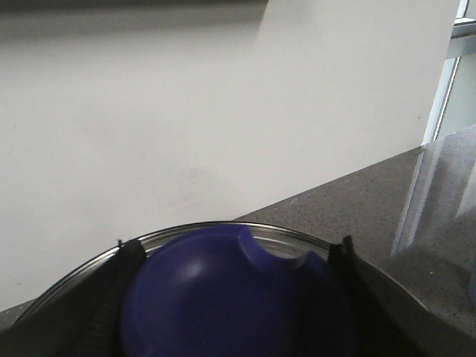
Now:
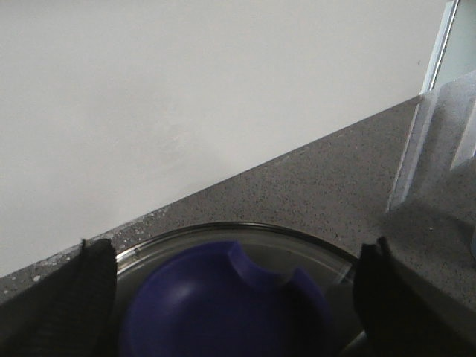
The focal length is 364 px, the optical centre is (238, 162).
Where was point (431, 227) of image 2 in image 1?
[431, 272]
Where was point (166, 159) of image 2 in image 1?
[184, 196]
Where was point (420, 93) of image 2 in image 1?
[421, 144]
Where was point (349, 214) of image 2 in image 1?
hidden
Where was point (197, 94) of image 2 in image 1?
[216, 138]
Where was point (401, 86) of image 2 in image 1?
[403, 137]
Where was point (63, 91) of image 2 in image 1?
[102, 133]
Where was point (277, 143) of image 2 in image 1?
[286, 186]
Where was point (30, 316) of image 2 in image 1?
on the gripper
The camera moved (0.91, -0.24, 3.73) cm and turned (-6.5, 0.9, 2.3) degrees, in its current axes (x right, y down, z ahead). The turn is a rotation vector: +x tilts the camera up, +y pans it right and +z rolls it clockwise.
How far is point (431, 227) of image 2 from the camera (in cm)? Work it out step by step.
In image 1: (431, 272)
Lens distortion: small
With the camera's turn undone = (431, 272) rotated by (6.5, -0.9, -2.3) degrees = (422, 220)
Parallax in x = 422 - 431 = -9 px, too small to triangulate
Depth ≈ 39.9 cm
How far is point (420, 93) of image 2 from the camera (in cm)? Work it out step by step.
In image 1: (421, 144)
Lens distortion: small
With the camera's turn undone = (421, 144) rotated by (6.5, -0.9, -2.3) degrees = (415, 95)
Parallax in x = 415 - 420 = -5 px, too small to triangulate
Depth ≈ 66.8 cm
